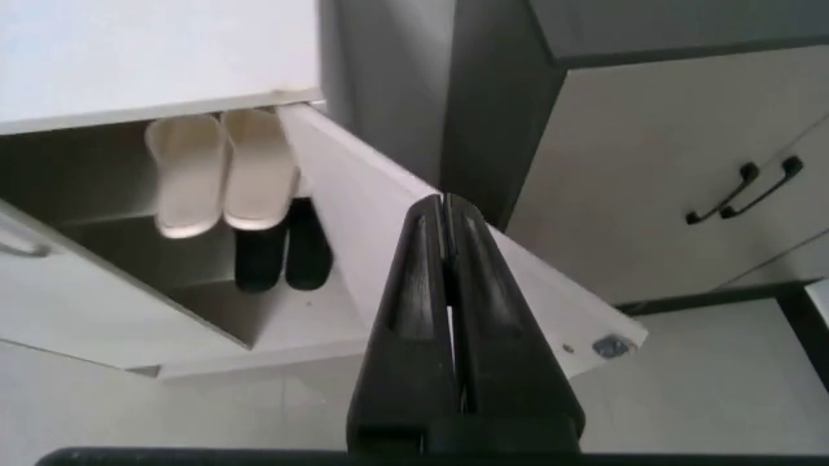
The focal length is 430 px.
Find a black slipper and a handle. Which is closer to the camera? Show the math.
Black slipper: pixel (261, 245), depth ≈ 76.4 cm
Handle: pixel (793, 163), depth ≈ 48.3 cm
Comparison: 48.3 < 76.4
Closer: handle
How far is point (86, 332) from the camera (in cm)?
66.5
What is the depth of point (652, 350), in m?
1.105
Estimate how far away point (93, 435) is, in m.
1.022
